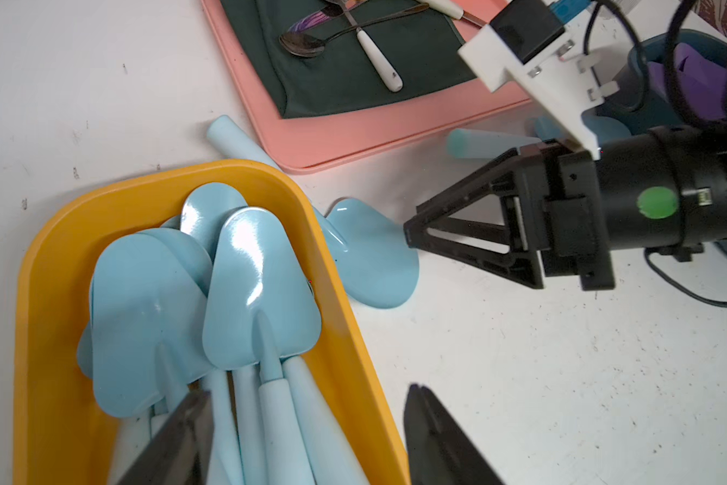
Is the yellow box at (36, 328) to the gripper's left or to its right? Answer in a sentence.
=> To bring the tool in line with the yellow box at (36, 328), nudge it left.
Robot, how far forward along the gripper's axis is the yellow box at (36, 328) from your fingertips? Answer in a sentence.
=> In the gripper's forward direction, the gap from the tips to the yellow box at (36, 328) measures 0.076 m.
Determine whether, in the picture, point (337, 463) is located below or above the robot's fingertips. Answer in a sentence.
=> Point (337, 463) appears below the robot's fingertips in the picture.
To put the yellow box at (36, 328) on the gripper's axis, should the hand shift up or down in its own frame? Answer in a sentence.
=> To aim directly at the yellow box at (36, 328), the end effector must shift, in its own frame, down.
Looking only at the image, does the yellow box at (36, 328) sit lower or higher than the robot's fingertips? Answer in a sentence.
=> In the image, the yellow box at (36, 328) appears higher than the robot's fingertips.
